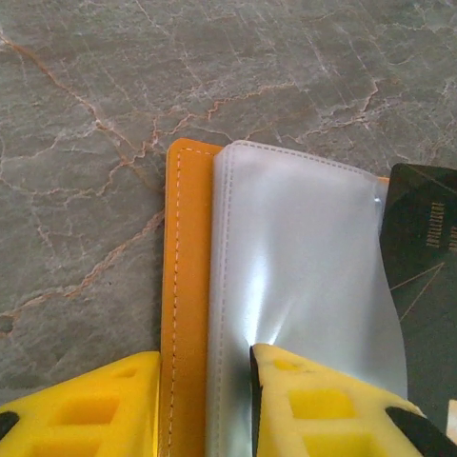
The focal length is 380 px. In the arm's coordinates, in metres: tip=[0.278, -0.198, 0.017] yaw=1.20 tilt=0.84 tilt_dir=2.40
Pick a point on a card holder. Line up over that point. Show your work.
Card holder: at (188, 286)
Spot straight below the gripper: (210, 367)
Gap right in the picture ≈ -0.006 m
Gap up in the picture ≈ 0.020 m
Picture right, in the arm's axes = (cos(yaw), sin(yaw)) = (cos(1.20), sin(1.20)) = (0.362, 0.932)
Picture up, in the arm's axes = (-sin(yaw), cos(yaw)) = (-0.932, 0.362)
Move = gap right × picture right + gap up × picture up = -0.006 × (0.362, 0.932) + 0.020 × (-0.932, 0.362) = (-0.021, 0.002) m
Goal = tip + move = (0.278, -0.198) + (-0.021, 0.002) = (0.257, -0.196) m
Distance to move = √((-0.021)² + 0.002²) = 0.021 m
Already lined up (within 0.02 m)? 0.021 ≥ 0.02, so no
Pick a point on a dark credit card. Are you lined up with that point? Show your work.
Dark credit card: at (448, 286)
Spot straight below the gripper: (210, 367)
Gap right in the picture ≈ 0.068 m
Gap up in the picture ≈ 0.021 m
Picture right, in the arm's axes = (cos(yaw), sin(yaw)) = (cos(1.20), sin(1.20)) = (0.362, 0.932)
Picture up, in the arm's axes = (-sin(yaw), cos(yaw)) = (-0.932, 0.362)
Move = gap right × picture right + gap up × picture up = 0.068 × (0.362, 0.932) + 0.021 × (-0.932, 0.362) = (0.005, 0.071) m
Goal = tip + move = (0.278, -0.198) + (0.005, 0.071) = (0.283, -0.127) m
Distance to move = √(0.005² + 0.071²) = 0.071 m
Lined up (within 0.02 m)? 0.071 ≥ 0.02, so no
